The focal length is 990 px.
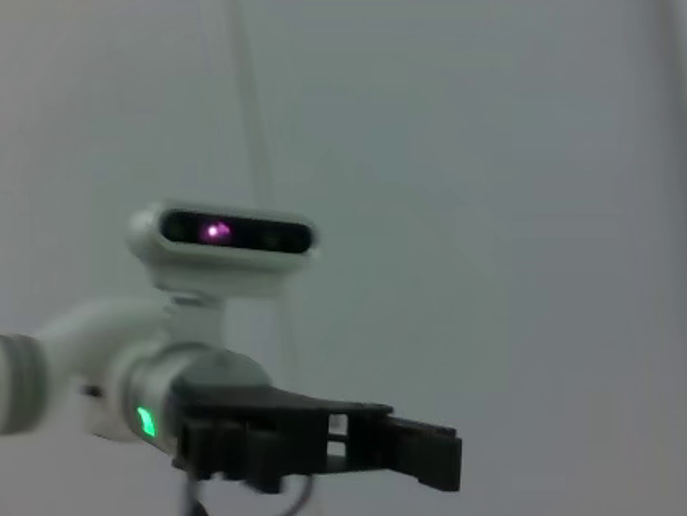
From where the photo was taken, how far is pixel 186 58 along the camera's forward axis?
788 millimetres

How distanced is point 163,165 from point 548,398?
0.370 meters

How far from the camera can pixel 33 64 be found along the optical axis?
2.533ft

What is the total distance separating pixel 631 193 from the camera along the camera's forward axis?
2.765ft

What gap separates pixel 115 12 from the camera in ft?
2.561

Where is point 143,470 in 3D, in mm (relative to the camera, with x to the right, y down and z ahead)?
(-155, 165, 769)

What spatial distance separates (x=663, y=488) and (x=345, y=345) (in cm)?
29.4

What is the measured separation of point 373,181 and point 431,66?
10.5 centimetres

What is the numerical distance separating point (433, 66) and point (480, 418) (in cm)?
29.2

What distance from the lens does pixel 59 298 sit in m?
0.774

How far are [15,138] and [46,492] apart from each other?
274 millimetres

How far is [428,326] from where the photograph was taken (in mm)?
819

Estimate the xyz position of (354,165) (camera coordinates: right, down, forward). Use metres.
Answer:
(0.009, -0.076, 0.809)

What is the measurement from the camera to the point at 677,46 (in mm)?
812

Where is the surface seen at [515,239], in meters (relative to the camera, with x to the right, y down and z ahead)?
(0.142, -0.016, 0.830)

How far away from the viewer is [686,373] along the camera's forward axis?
850 mm

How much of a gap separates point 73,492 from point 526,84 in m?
0.487

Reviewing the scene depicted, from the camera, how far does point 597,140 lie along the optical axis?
0.838m
